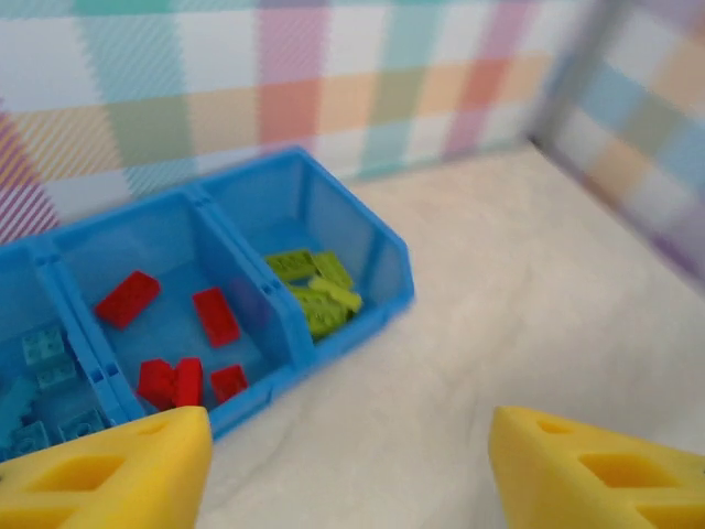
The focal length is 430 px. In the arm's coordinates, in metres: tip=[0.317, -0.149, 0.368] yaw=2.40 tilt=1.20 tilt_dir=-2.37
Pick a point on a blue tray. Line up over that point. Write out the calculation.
Blue tray: at (386, 270)
Spot straight below the gripper: below the image
Offset right in the image ≈ 0.086 m
Offset up in the image ≈ 0.298 m
Image right, in the arm's axes = (cos(yaw), sin(yaw)) = (cos(2.40), sin(2.40)) = (-0.737, 0.675)
Image up, in the arm's axes = (-sin(yaw), cos(yaw)) = (-0.675, -0.737)
Move = offset right × image right + offset up × image up = 0.086 × (-0.737, 0.675) + 0.298 × (-0.675, -0.737) = (-0.265, -0.162) m
New position = tip + move = (0.317, -0.149) + (-0.265, -0.162) = (0.052, -0.311) m
Distance to move = √((-0.265)² + (-0.162)²) = 0.311 m
Lined up already (within 0.02 m)? 0.311 ≥ 0.02, so no
